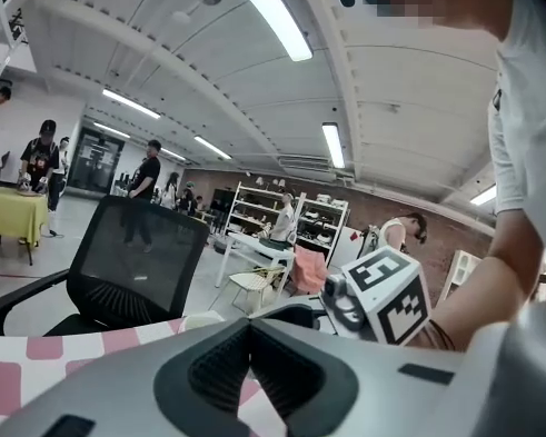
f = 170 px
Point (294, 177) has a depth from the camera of 464cm.
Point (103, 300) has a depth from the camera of 37cm.
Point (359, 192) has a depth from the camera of 397cm.
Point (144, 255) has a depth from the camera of 48cm.
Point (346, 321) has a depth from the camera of 14cm.
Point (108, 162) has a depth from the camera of 395cm.
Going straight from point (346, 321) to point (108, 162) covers 700cm.
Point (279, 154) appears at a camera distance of 410cm.
